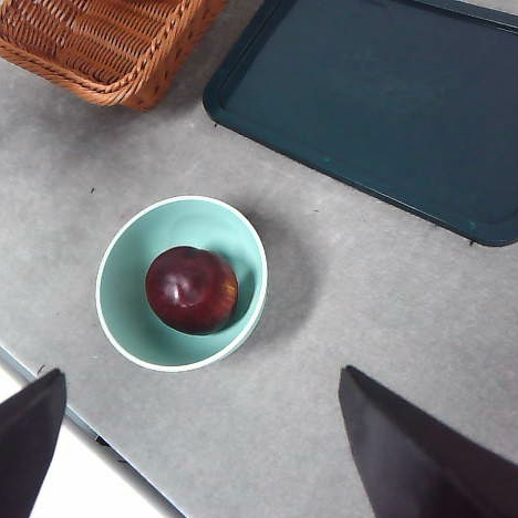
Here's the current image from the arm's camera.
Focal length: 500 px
| the dark tray at [393, 111] side relative to gripper (left/right) | Right. |
| the brown wicker basket at [100, 45] side relative to gripper (left/right) | Left. |
| the bowl at [130, 321] left or right of hand | Left. |
| the brown wicker basket at [100, 45] forward distance from tips along the gripper's axis | 0.420 m. |
| remaining stroke from fingertips to the bowl at [130, 321] | 0.207 m. |
